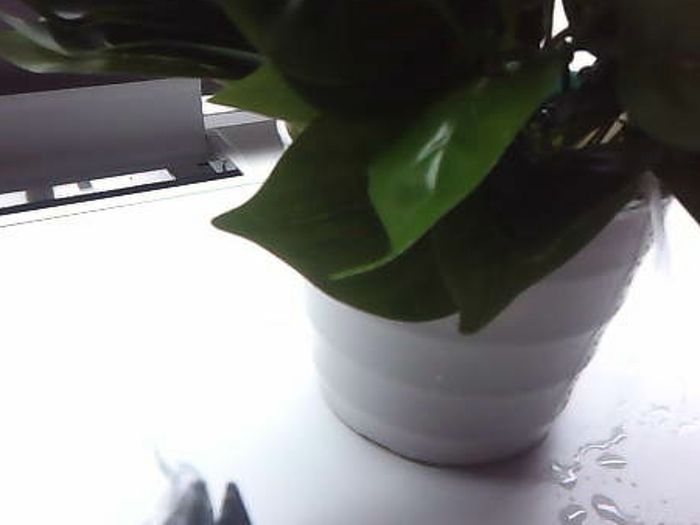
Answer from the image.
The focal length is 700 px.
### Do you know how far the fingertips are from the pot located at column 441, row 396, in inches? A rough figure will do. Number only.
8

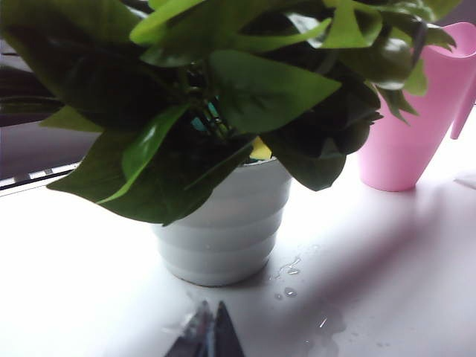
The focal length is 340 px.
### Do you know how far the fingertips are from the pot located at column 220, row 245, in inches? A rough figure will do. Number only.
7

